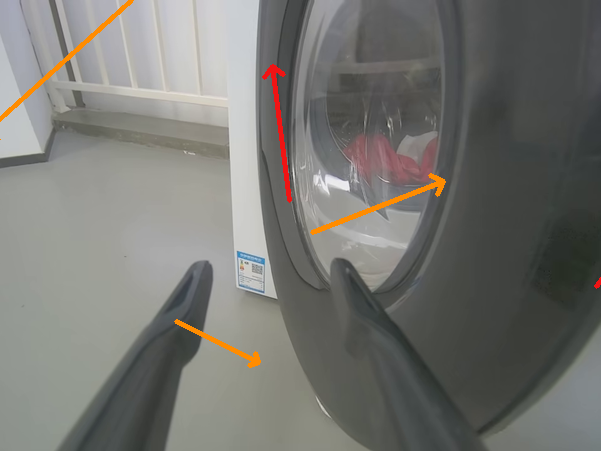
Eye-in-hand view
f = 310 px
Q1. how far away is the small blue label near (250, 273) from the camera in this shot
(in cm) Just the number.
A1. 66.9

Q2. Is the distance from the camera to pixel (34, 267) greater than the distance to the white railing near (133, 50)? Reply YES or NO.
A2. NO

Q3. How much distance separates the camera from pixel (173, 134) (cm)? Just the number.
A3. 122.4

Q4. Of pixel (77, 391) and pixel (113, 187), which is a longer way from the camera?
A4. pixel (113, 187)

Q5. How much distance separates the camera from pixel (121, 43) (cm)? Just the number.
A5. 114.1

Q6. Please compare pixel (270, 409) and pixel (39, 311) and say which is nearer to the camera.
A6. pixel (270, 409)

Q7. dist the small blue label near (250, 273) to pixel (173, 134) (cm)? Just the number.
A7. 85.2

